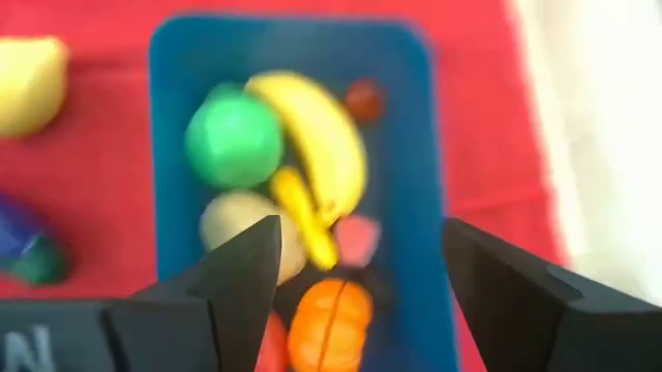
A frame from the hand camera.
> If a loop walks image rows from top to bottom, which of the green ball near 233,140 or the orange near 330,324 does it hit first?
the green ball
> Which direction, left or right, in the camera's frame, would you tell someone to slide the gripper so it sits level with the green ball near 233,140 side to side?
left
